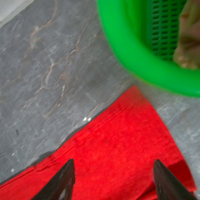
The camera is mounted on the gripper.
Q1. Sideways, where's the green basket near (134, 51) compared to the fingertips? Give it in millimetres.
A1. Something like 13 millimetres to the right.

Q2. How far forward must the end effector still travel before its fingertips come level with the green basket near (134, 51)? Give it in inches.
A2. It's 0.5 inches.

